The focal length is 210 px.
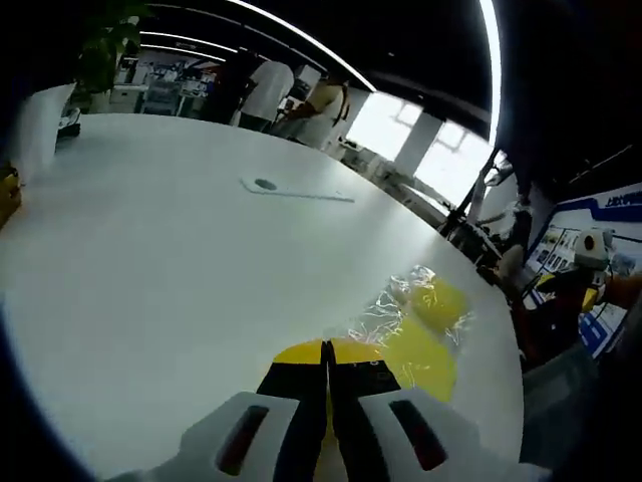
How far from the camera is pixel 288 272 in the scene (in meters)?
0.206

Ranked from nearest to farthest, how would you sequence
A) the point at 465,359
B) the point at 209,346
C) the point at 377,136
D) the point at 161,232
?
the point at 209,346 < the point at 161,232 < the point at 465,359 < the point at 377,136

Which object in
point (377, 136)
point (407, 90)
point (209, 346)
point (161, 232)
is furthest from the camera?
point (377, 136)

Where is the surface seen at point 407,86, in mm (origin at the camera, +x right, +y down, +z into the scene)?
(1809, -3358, 3483)

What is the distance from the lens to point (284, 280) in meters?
0.193

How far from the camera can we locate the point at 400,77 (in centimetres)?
343.0

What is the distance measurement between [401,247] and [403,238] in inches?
2.66

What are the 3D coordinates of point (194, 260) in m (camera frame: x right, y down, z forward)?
(-0.112, 0.017, 0.157)

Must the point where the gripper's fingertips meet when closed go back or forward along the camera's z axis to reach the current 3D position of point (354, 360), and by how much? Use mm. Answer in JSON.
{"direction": "back", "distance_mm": 43}

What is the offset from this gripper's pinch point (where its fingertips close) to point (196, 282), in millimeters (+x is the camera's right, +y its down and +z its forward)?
(-98, -18, 17)

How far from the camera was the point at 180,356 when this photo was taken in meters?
0.091

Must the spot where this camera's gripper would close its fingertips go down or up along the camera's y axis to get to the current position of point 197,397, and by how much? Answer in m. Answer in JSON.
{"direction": "down", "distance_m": 0.036}

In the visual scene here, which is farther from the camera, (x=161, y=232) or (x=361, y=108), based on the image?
(x=361, y=108)

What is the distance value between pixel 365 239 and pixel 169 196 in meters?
0.311

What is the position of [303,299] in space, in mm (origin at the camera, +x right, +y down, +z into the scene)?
(-19, 53, 185)

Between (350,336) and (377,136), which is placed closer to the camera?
(350,336)

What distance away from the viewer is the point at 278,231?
258 millimetres

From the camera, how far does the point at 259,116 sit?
1938 millimetres

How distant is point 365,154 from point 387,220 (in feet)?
14.751

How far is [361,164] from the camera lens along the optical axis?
4.551m

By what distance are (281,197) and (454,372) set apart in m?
0.361

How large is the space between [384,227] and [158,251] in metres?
0.440

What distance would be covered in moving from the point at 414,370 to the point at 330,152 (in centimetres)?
431.9

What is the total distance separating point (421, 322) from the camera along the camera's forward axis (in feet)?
0.765

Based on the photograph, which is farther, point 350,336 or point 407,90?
point 407,90

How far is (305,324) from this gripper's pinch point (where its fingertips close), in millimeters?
43

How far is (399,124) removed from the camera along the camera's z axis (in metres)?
4.475
